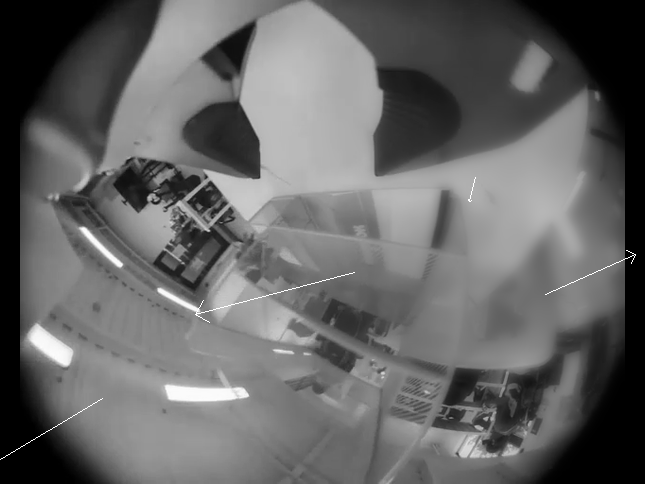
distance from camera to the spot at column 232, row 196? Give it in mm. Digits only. 392
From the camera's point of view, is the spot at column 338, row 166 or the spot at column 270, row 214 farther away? spot at column 270, row 214
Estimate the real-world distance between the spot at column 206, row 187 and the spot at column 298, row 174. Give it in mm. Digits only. 2697
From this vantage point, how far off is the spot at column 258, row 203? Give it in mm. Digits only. 347
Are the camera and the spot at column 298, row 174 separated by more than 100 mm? yes
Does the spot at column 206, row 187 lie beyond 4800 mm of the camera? no
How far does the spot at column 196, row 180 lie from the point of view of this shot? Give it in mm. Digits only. 1652
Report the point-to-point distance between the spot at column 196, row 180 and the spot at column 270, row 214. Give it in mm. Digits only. 2385
